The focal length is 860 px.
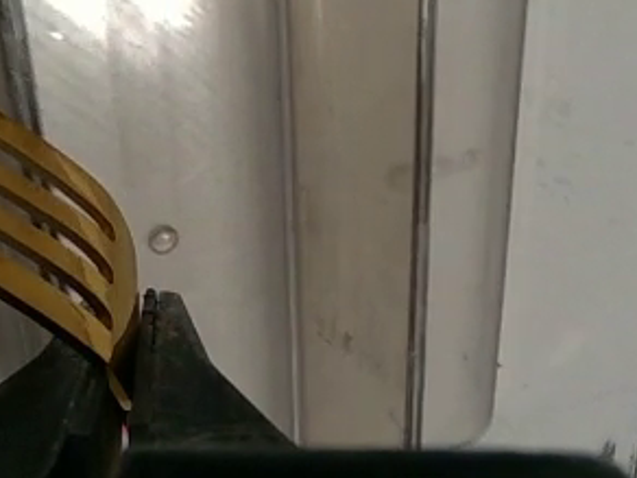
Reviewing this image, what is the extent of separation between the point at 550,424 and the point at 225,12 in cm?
21.5

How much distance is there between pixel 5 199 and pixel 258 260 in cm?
10.9

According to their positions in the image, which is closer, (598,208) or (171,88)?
(171,88)

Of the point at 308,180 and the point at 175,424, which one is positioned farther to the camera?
the point at 308,180

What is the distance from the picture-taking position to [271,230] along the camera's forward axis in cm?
24.5

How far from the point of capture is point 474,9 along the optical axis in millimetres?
248

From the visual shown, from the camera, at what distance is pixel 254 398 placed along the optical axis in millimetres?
268

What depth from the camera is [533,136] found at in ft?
0.915

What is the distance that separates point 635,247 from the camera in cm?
32.7

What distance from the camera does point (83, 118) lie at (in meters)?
0.204

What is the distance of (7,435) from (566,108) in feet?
0.770

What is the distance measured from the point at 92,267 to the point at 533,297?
0.201 meters

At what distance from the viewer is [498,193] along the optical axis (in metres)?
0.282

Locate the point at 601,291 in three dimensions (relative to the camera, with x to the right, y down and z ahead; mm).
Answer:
(99, 18, 327)

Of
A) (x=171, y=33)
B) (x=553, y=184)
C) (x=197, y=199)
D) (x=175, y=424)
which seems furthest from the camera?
(x=553, y=184)

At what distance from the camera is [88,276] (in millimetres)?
139

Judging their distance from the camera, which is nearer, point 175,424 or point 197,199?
point 175,424

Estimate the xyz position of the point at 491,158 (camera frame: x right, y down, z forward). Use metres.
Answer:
(0.052, -0.025, 0.275)

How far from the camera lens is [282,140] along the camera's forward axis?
0.770 feet

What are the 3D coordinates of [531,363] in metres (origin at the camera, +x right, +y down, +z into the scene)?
(0.074, 0.044, 0.325)

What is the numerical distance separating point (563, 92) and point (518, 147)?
0.84 inches

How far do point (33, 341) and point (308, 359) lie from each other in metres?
0.089

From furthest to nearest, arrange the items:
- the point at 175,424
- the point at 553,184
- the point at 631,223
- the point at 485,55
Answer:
the point at 631,223, the point at 553,184, the point at 485,55, the point at 175,424
